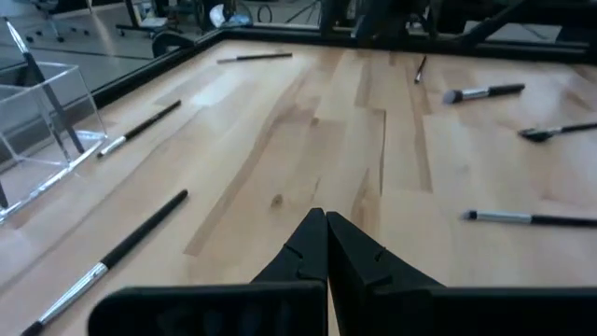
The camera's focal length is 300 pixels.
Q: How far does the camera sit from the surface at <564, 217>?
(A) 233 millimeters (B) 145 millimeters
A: A
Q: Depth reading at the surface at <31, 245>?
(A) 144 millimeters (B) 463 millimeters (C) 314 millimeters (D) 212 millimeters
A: D
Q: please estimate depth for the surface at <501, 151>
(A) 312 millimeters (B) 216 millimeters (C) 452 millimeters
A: A
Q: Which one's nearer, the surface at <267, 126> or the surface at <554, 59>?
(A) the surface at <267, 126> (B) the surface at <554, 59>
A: A
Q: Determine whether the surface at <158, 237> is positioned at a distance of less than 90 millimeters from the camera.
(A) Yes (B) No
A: B
